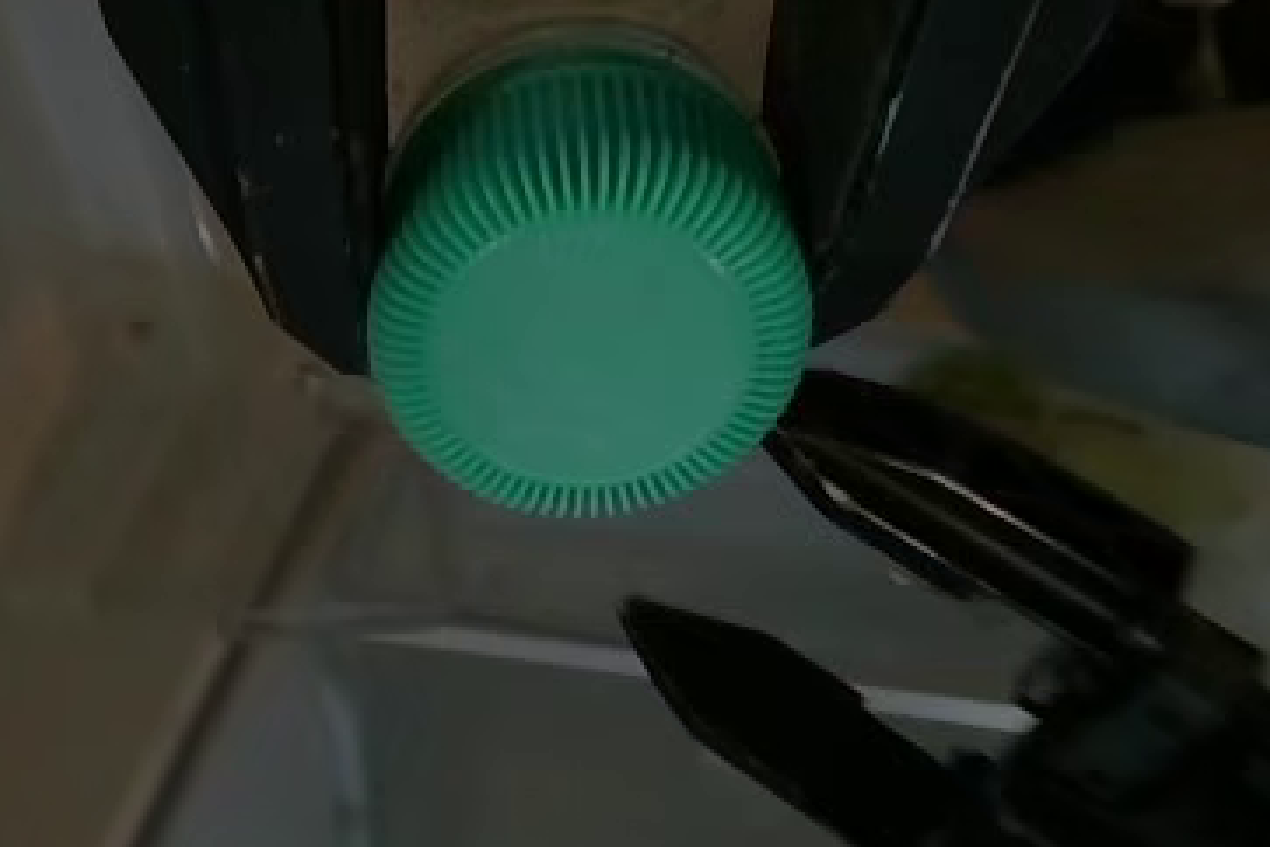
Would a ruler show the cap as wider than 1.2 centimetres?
yep
